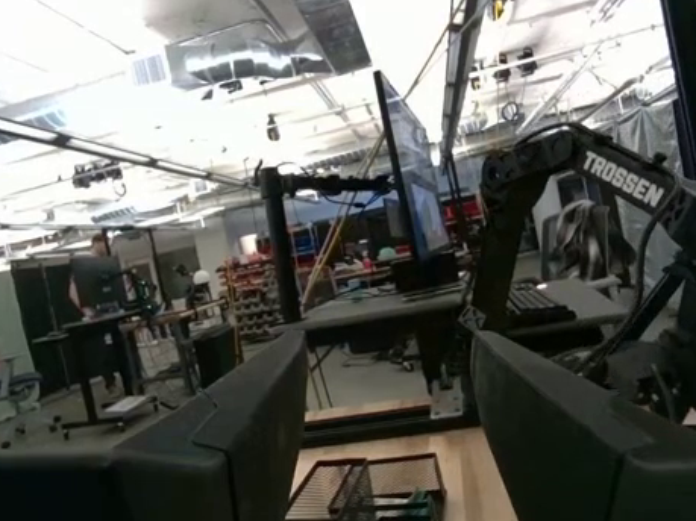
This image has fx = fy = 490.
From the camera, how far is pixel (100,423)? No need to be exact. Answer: 3.69 meters.
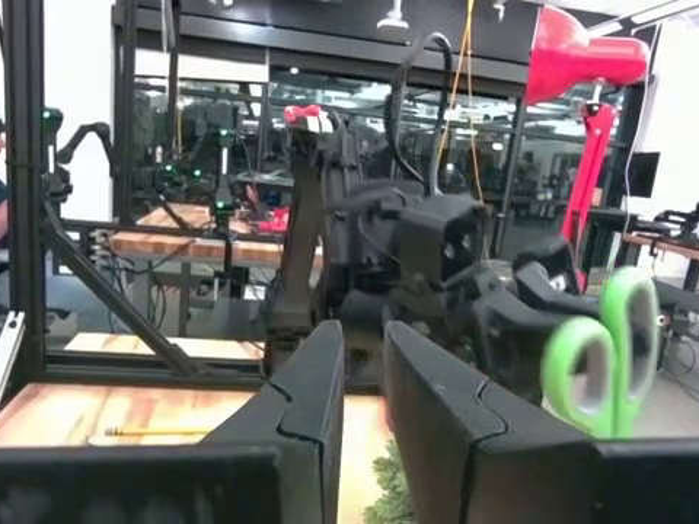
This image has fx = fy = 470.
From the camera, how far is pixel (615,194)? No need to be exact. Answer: 3.74 meters.
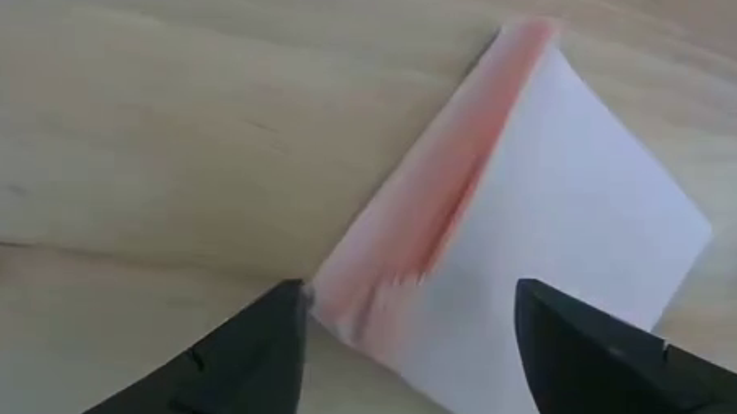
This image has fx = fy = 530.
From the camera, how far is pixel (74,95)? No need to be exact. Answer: 0.11 meters.
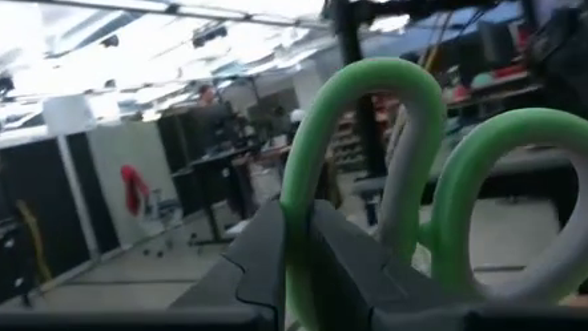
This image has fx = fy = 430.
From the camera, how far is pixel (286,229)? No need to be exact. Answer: 0.09 meters.
